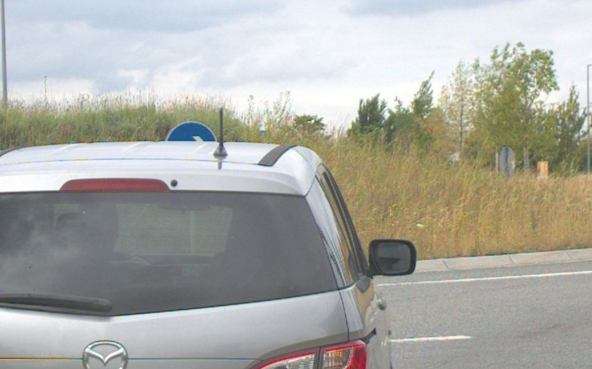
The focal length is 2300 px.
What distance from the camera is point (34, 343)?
7.11 m

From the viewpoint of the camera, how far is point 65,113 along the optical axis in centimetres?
3118

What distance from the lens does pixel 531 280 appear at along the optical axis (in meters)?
23.4

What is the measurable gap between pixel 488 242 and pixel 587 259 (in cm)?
113

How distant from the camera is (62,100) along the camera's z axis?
3602 cm

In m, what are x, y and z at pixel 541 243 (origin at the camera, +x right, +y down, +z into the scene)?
(2.80, 0.67, 26.51)

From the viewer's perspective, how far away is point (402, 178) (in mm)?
30747

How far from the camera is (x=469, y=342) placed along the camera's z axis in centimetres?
1718

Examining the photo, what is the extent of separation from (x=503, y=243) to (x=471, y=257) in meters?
0.90

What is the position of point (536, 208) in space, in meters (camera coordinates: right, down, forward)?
(3.08, 0.30, 29.67)

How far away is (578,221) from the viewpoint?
2780cm

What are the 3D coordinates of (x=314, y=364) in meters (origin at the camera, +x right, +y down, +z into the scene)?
(0.06, 0.55, 7.14)

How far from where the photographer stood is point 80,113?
3177cm

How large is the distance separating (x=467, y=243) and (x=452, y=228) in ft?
0.78

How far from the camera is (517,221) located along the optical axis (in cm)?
2689
